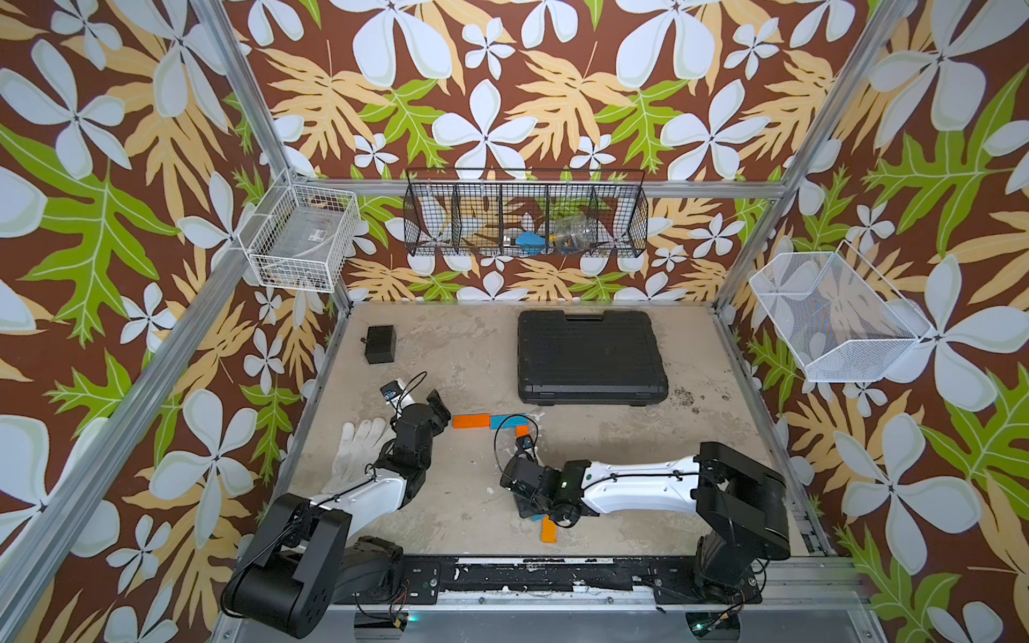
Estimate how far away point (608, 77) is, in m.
0.782
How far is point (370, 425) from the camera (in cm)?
95.9
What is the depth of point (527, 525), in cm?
82.5
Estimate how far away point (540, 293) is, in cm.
124.8
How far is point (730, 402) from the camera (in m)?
1.016
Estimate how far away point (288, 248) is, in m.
0.855
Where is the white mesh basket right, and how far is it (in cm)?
(840, 321), 81.2 cm
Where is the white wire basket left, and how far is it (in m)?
(297, 243), 0.861 m
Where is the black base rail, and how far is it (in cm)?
(669, 582), 75.3 cm
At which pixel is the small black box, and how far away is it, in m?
(380, 341), 1.087 m
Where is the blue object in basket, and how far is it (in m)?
(531, 243), 0.964 m
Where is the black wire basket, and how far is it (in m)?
(456, 211), 0.978 m
